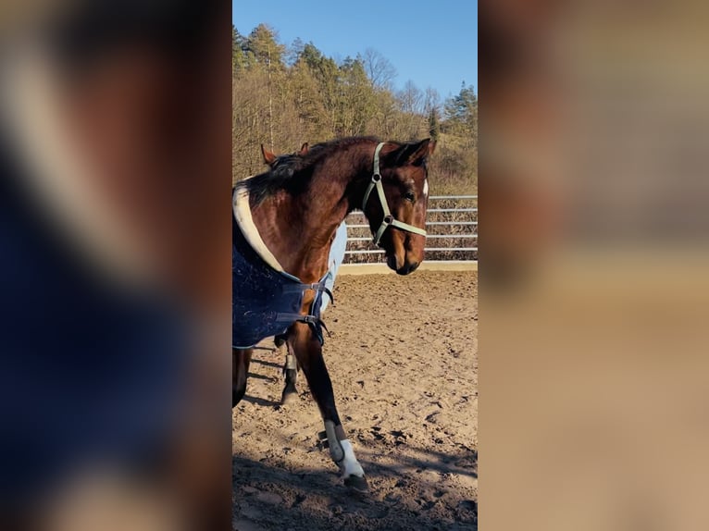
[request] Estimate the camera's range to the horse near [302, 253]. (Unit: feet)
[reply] Approximately 13.2 ft.
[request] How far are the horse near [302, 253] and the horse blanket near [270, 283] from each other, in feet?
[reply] Approximately 0.7 ft.
